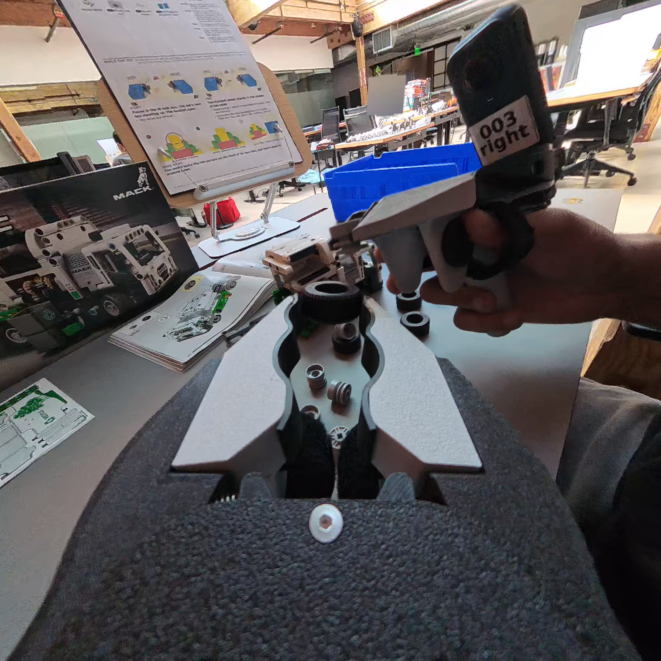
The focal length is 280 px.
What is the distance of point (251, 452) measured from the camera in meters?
0.07

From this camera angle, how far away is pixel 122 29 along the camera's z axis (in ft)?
1.55

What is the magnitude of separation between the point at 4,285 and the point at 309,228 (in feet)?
1.63

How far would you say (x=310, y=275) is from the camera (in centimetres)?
30.2

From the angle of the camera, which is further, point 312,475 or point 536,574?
point 312,475

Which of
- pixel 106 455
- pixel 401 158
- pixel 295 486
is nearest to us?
pixel 295 486

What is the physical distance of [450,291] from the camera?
0.16 meters

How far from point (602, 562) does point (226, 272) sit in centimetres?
55.8

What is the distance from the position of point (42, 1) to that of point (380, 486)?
7905 millimetres

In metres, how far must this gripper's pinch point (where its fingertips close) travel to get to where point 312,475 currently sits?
0.12

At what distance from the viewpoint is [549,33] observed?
4419 mm

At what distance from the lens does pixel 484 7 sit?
485.2 centimetres

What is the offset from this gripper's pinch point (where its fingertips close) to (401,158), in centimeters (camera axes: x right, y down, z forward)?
(17.0, -40.1, 51.6)

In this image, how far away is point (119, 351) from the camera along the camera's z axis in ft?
1.19

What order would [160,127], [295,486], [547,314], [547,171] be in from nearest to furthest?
[547,171], [295,486], [547,314], [160,127]

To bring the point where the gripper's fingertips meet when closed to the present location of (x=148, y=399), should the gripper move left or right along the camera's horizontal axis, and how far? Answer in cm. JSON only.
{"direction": "left", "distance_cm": 18.5}

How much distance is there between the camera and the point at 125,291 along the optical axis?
41.7 centimetres

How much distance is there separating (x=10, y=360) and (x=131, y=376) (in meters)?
0.16

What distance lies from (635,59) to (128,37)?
4093 millimetres

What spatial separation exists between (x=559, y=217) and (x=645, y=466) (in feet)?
0.68

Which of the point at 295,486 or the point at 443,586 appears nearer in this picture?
the point at 443,586

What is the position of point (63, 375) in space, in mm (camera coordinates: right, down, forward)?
(-328, 56, 340)

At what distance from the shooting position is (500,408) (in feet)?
0.68

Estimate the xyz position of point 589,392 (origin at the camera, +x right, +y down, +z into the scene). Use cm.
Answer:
(33.4, 8.0, 35.7)

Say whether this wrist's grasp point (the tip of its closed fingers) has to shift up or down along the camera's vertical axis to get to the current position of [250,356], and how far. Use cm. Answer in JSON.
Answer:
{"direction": "down", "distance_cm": 2.3}

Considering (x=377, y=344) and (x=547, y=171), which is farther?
(x=547, y=171)

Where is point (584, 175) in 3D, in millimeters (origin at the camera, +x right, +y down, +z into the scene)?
(2424, -1477, 2647)
